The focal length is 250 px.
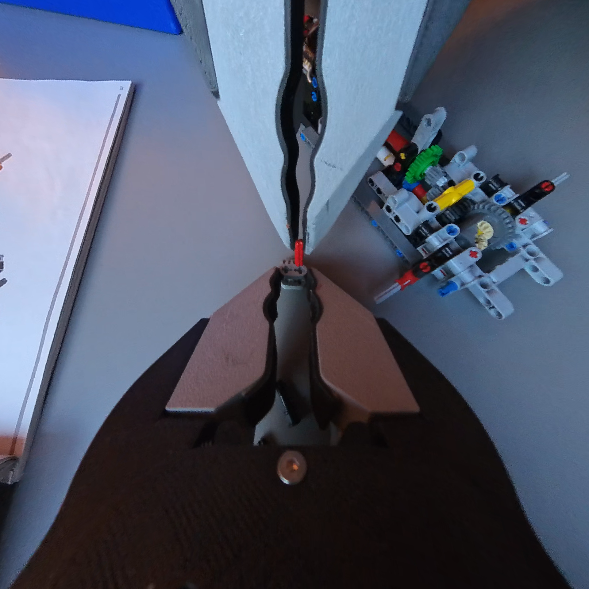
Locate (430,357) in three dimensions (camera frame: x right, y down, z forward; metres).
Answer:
(0.077, 0.035, 0.140)

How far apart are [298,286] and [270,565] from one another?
0.388 ft

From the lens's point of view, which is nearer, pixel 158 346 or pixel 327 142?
pixel 327 142

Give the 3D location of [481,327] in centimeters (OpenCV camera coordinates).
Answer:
(10.7, 1.9, 14.2)

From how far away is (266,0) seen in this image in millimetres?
66

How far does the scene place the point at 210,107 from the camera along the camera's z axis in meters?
0.187

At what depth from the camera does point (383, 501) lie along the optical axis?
4.5 cm

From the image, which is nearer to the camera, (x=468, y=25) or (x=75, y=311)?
(x=75, y=311)

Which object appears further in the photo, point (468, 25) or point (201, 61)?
point (468, 25)

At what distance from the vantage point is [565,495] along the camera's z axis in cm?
12.1

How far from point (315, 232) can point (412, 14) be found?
0.067 meters

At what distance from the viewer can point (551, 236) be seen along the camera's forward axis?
0.500 ft

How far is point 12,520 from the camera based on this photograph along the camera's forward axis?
129 mm

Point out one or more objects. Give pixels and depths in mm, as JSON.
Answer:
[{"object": "small red pin", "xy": [298, 252], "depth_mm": 125}, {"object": "grey connector", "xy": [293, 271], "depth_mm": 137}, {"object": "built assembly", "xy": [462, 210], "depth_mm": 133}]

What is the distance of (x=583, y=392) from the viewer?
13.2 cm

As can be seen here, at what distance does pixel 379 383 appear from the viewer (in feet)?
0.232

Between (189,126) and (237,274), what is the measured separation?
0.404 ft

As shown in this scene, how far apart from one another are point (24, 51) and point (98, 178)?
0.159 meters
